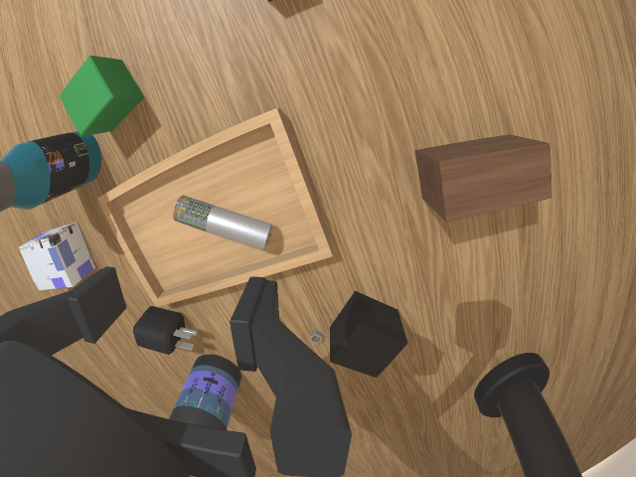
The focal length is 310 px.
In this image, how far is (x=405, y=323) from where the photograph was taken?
0.784 feet

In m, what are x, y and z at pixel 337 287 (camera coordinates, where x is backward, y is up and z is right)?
(-0.227, -0.037, 0.014)

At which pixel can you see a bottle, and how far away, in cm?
[47, 169], 13.6 cm

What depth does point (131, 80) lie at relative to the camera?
0.541 feet

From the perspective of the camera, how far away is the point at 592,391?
296 mm

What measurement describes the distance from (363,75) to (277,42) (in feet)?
0.19

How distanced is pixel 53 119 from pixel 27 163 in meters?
0.09

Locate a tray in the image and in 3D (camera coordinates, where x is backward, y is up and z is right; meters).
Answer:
[228, 185], at (-0.196, 0.035, -0.060)

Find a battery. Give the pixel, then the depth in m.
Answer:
[223, 222], 0.188 m

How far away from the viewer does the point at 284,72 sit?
169 mm

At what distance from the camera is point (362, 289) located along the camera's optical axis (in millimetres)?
227

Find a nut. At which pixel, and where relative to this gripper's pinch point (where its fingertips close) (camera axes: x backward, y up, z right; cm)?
(316,339), offset (-13.2, -6.1, 5.4)

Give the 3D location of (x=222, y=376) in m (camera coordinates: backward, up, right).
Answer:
(-0.243, -0.121, -0.084)

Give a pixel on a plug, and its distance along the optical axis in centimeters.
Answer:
[162,331], 21.3 centimeters

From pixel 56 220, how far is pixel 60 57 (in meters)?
0.15

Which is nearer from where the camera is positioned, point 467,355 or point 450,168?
point 450,168

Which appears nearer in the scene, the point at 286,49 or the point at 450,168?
the point at 450,168

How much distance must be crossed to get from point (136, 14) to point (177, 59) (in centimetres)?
5.5

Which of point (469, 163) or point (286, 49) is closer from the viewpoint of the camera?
point (469, 163)

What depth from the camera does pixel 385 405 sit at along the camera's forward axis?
0.931 feet

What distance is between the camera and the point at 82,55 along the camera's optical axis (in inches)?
6.23

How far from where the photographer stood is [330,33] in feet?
0.52

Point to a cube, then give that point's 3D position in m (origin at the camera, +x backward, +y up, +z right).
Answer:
[366,335], at (-0.195, -0.064, 0.032)
